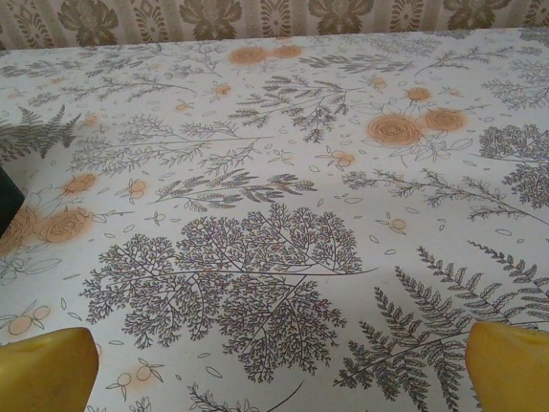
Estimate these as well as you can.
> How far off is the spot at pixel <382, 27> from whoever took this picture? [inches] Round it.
~16 in
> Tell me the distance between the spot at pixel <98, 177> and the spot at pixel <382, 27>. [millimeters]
~333 mm
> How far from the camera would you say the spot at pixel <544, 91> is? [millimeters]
~305 mm
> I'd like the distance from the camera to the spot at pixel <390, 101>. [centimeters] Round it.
~31 cm
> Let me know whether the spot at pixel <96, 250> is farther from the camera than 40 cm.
no
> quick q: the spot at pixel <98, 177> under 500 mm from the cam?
yes
